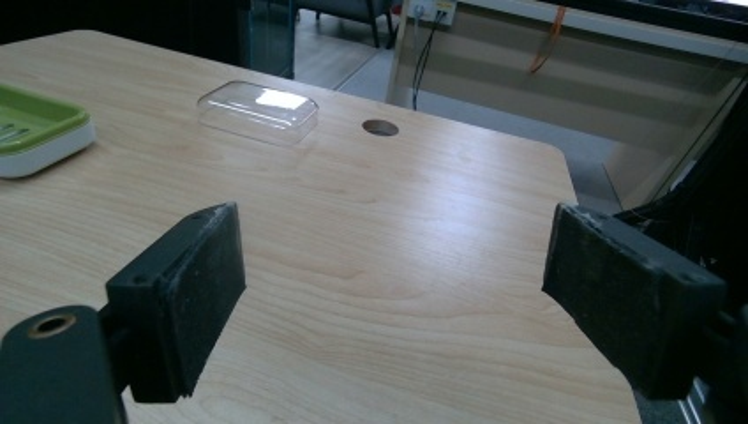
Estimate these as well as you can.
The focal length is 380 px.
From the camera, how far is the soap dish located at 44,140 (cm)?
Roughly 32.5 cm.

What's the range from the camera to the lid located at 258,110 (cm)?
Roughly 43.9 cm.

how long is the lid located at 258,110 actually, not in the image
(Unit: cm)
Roughly 13.2 cm.

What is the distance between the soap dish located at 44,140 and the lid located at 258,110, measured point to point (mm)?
Roughly 195 mm.

